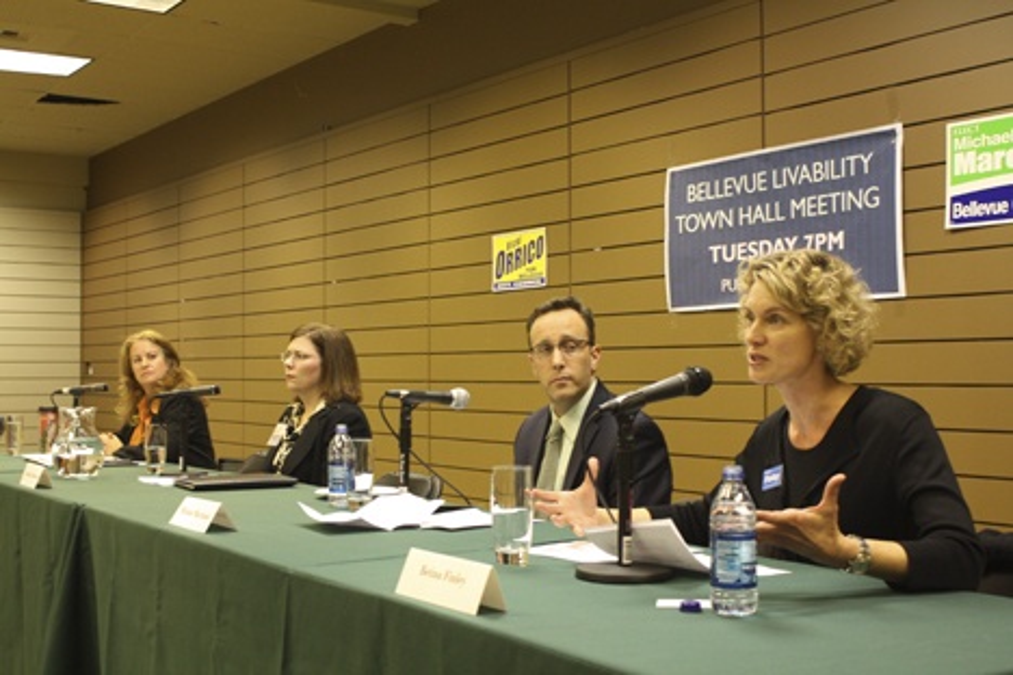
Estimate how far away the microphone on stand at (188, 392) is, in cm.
421.9
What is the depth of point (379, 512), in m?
2.645
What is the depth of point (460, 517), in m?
2.631
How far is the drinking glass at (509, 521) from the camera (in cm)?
208.2
